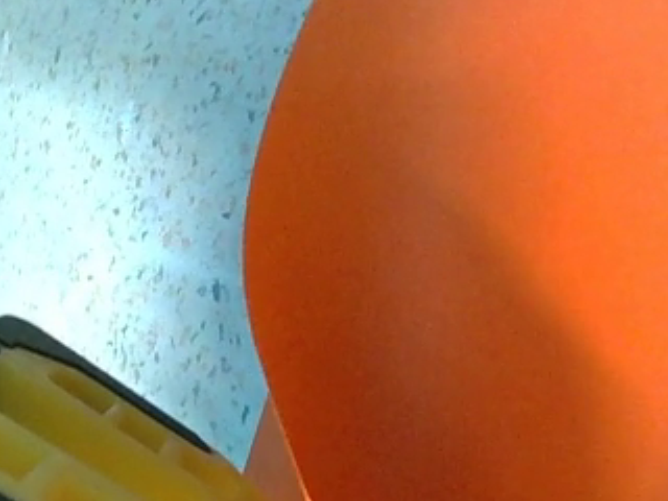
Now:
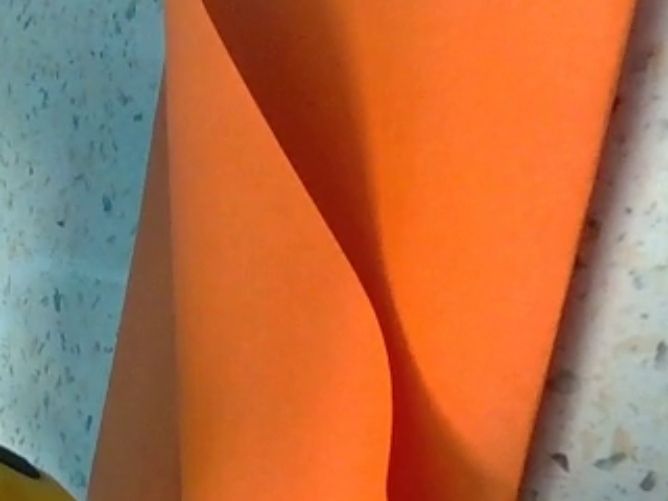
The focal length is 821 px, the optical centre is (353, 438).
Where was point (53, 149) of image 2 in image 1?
[222, 142]
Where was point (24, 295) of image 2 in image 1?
[177, 283]
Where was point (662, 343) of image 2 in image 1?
out of view
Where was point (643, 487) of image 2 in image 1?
out of view
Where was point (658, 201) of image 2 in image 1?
out of view
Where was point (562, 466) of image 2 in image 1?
out of view
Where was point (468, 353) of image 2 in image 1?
out of view
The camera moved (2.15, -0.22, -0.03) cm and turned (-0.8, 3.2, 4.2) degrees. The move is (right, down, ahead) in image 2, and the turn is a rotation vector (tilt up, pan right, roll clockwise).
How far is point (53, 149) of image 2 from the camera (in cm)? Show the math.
Same point in image 1: (222, 142)
Lens distortion: small
Corrected for the turn = (222, 142) rotated by (0.8, -3.2, -4.2) degrees = (152, 138)
Parallax in x = 152 - 53 = 99 px
Pixels from centre = 152 - 353 = -201 px
Depth = (focal length * move right - pixels from centre * move ahead) / parallax = (821 * 2.15 - (-201) * (-0.03)) / 99 = (1765.15 - 6.03) / 99 = 1759.12 / 99 = 17.8 cm
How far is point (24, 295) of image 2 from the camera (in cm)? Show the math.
Same point in image 1: (177, 283)
Lens distortion: small
Corrected for the turn = (177, 283) rotated by (0.8, -3.2, -4.2) degrees = (116, 284)
Parallax in x = 116 - 24 = 92 px
Pixels from centre = 116 - 353 = -237 px
Depth = (focal length * move right - pixels from centre * move ahead) / parallax = (821 * 2.15 - (-237) * (-0.03)) / 92 = (1765.15 - 7.11) / 92 = 1758.04 / 92 = 19.1 cm
